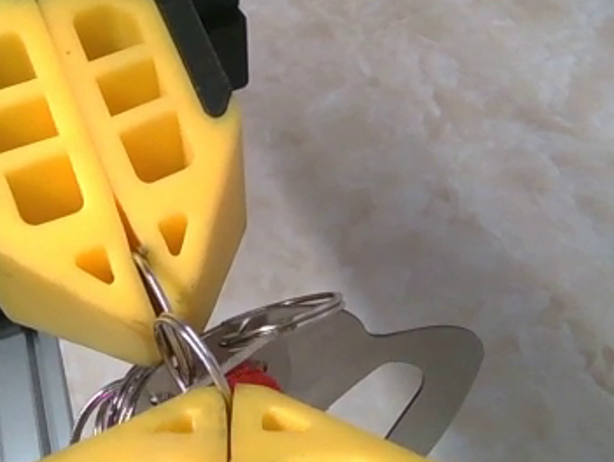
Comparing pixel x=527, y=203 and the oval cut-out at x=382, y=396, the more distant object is pixel x=527, y=203.
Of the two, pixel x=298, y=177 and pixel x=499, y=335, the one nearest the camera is pixel x=499, y=335.
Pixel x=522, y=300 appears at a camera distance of forty-one centimetres.
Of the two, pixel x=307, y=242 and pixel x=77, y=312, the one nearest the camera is pixel x=77, y=312.
